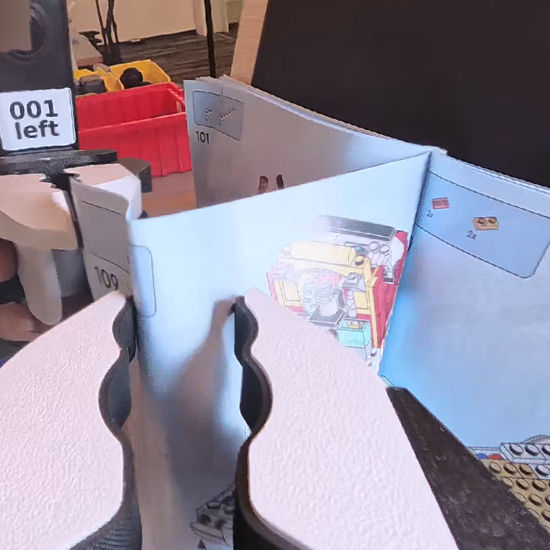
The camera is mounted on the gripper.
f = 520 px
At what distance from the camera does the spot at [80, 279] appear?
21.3 cm
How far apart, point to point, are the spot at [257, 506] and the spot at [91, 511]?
2.3 cm
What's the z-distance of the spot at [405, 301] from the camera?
19.9 cm
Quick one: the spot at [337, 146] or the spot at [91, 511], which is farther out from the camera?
the spot at [337, 146]
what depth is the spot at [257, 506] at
7.0 cm
